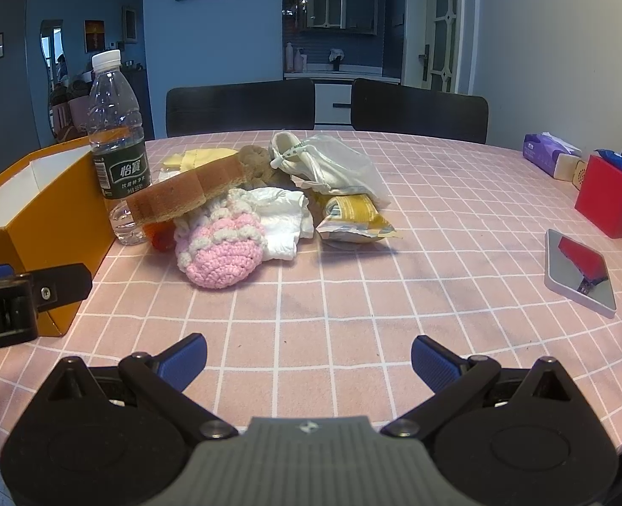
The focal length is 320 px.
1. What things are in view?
A table with a checked cloth, a bottle, an orange box, a pile of mixed items including a pink and white knitted piece and a yellow packet, a flat shiny device, a purple packet, a red box, two chairs and a gripper.
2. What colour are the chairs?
Black
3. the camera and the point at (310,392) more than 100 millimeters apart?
yes
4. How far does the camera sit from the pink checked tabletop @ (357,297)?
277 millimeters
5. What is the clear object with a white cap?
A plastic bottle
